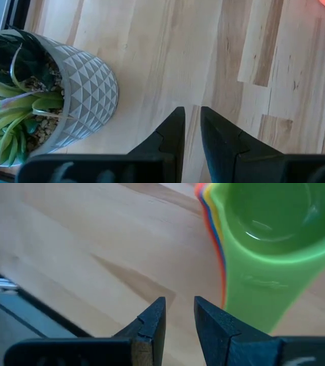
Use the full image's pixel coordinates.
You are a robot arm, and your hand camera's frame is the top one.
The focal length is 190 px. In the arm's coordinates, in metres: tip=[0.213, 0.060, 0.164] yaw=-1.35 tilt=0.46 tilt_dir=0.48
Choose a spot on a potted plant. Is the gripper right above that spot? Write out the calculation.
Potted plant: at (52, 107)
Spot straight below the gripper: (199, 107)
Gap right in the image ≈ -0.136 m
Gap up in the image ≈ 0.003 m
Image right, in the arm's axes = (cos(yaw), sin(yaw)) = (cos(-1.35), sin(-1.35)) = (0.219, -0.976)
Image up, in the arm's axes = (-sin(yaw), cos(yaw)) = (0.976, 0.219)
Move = gap right × image right + gap up × image up = -0.136 × (0.219, -0.976) + 0.003 × (0.976, 0.219) = (-0.027, 0.133) m
New position = tip + move = (0.213, 0.060) + (-0.027, 0.133) = (0.186, 0.193) m
Length of the move = √((-0.027)² + 0.133²) = 0.136 m
Lined up (within 0.02 m)? 0.136 ≥ 0.02, so no
